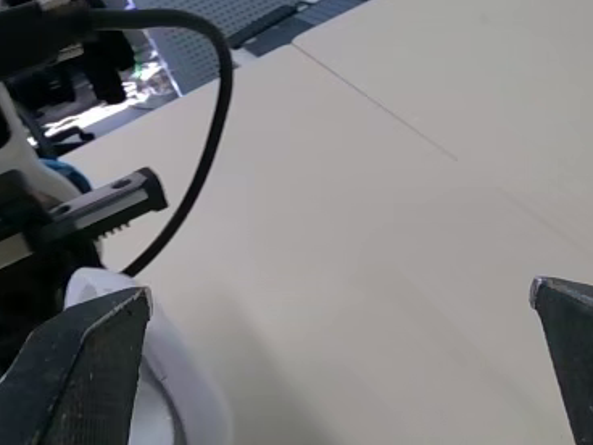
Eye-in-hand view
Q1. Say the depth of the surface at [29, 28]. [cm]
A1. 16.2 cm or so.

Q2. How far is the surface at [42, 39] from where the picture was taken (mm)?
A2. About 163 mm.

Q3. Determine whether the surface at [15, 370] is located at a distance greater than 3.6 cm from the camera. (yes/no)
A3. yes

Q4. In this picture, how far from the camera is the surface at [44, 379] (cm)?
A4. It's roughly 6.8 cm from the lens.

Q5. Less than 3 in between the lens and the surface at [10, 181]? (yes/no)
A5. no

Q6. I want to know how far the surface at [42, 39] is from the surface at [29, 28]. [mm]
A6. Estimated: 4 mm.

